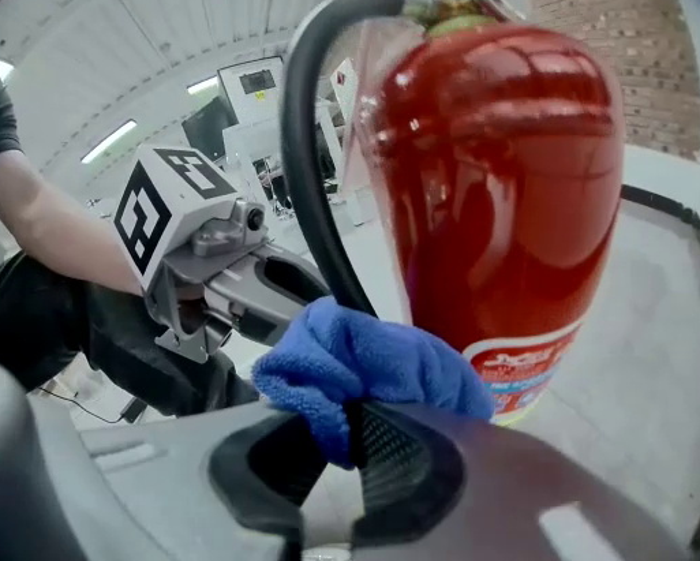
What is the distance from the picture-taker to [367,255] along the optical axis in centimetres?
90.1

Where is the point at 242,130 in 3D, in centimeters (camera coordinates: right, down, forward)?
(-51.5, -73.4, 80.4)

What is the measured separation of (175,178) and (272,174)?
8.585 feet

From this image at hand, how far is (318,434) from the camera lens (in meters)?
0.07

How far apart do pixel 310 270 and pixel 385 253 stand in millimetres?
737

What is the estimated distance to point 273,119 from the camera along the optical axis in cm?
85.6

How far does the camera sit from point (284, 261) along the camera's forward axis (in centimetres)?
16.0

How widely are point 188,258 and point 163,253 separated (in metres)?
0.02

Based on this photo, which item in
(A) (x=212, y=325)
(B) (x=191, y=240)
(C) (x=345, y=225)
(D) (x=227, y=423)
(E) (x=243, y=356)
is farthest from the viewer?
(C) (x=345, y=225)

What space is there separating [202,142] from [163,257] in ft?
6.10

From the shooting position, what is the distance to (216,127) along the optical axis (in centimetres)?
116.3

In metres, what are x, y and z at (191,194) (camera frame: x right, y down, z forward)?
(-0.094, -0.052, 0.099)

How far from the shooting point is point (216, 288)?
0.11 metres

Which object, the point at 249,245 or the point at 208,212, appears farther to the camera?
the point at 249,245

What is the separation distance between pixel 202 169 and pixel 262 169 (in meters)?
2.66

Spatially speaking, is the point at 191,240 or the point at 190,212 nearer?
the point at 190,212

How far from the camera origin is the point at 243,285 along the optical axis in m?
0.12

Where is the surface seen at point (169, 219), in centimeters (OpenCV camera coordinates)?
(-9.5, -3.4, 8.6)

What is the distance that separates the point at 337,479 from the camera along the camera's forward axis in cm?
24.8

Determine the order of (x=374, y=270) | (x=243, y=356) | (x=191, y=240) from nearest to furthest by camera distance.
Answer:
(x=191, y=240) → (x=243, y=356) → (x=374, y=270)

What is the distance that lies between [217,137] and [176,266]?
1.77 meters

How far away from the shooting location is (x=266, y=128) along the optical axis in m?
0.86

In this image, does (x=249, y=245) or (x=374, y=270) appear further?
(x=374, y=270)
